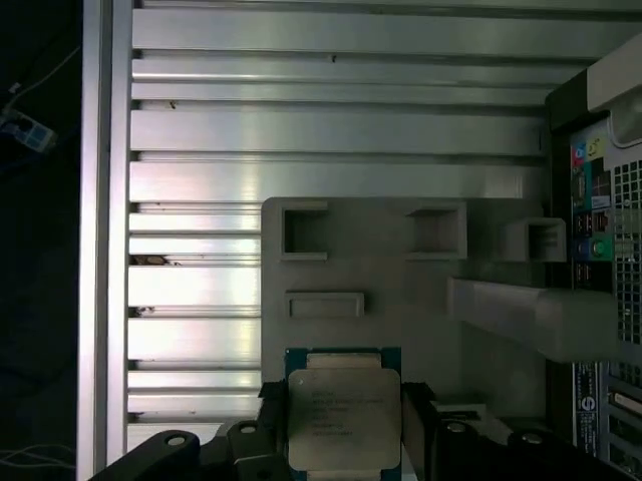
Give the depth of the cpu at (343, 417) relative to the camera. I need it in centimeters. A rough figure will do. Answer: The camera is 14 cm from the cpu at (343, 417).
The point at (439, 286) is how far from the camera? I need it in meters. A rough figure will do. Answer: Maybe 0.30 m.
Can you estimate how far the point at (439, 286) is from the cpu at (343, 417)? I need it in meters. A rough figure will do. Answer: Approximately 0.18 m.
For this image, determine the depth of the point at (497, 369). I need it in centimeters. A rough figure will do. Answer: Close to 30 cm.
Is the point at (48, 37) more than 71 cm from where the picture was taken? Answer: Yes.
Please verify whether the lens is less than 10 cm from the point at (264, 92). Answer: No.
